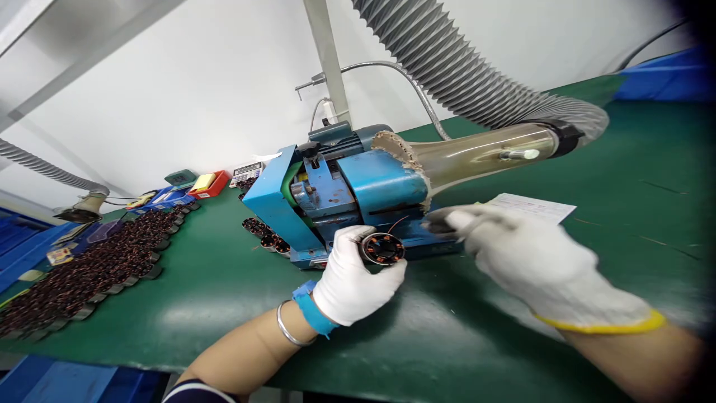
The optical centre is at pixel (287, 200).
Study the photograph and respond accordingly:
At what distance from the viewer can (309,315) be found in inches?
7.70

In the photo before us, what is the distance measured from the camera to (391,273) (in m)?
0.19

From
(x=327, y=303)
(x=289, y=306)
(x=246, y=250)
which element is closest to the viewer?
(x=327, y=303)

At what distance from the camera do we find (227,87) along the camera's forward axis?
109.5 cm

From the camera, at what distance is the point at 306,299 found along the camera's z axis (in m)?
0.21

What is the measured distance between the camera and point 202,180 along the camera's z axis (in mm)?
850

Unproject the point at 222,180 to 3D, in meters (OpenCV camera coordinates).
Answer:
(-0.311, -0.128, 0.850)

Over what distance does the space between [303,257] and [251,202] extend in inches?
7.02

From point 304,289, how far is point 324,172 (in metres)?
0.23

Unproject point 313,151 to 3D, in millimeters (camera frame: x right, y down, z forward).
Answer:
(45, -111, 302)

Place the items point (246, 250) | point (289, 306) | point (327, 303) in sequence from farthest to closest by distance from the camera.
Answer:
point (246, 250) > point (289, 306) > point (327, 303)

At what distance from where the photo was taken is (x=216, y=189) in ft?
2.70

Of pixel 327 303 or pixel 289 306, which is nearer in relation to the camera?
pixel 327 303

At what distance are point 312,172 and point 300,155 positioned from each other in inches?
1.92

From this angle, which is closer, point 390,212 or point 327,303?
point 327,303

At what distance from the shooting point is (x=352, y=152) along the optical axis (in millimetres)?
400

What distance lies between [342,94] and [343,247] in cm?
59.2

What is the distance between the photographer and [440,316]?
0.995 feet

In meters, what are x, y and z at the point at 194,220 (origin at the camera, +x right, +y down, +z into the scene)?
(-0.391, 0.111, 0.752)

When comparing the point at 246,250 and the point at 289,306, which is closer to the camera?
the point at 289,306

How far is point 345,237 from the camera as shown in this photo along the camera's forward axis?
0.20 m

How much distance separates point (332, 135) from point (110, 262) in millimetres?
873

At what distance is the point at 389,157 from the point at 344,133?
0.634 ft
